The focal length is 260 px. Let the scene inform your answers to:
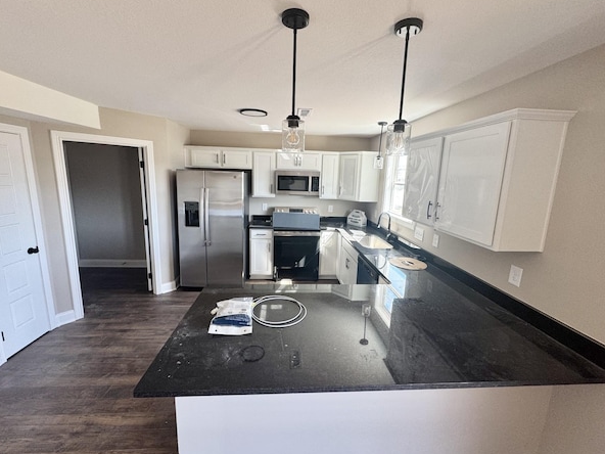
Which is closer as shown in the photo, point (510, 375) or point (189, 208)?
point (510, 375)

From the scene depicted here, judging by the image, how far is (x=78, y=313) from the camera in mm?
3020

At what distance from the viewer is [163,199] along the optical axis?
11.4 ft

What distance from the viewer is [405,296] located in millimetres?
1850

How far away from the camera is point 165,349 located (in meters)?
1.23

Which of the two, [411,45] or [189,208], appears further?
[189,208]

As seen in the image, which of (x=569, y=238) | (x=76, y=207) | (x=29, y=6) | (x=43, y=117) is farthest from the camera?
(x=76, y=207)

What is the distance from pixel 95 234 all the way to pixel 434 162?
5.31m

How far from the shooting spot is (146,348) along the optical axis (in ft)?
8.37

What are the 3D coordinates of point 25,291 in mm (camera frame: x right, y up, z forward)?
(-2657, -619, 2544)

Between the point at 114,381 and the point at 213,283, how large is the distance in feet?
5.80

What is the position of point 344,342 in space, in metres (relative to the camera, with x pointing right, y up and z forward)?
(0.21, -0.56, 1.30)

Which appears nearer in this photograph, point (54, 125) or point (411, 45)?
point (411, 45)

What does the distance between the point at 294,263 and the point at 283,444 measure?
277 cm

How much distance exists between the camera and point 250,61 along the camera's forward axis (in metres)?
1.57

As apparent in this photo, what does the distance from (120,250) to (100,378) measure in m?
3.08

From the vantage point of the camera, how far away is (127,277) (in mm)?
4228

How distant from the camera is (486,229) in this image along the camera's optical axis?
147 centimetres

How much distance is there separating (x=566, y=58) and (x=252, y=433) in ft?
8.10

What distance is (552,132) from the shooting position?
4.38ft

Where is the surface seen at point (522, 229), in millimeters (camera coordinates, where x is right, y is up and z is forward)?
(1195, -12, 1435)

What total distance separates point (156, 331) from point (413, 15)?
3.30 m

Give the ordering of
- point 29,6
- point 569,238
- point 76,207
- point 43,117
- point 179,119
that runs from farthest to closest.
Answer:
point 76,207, point 179,119, point 43,117, point 569,238, point 29,6
